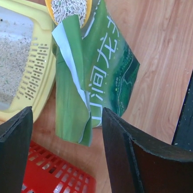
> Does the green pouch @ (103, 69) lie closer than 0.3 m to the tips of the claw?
Yes.
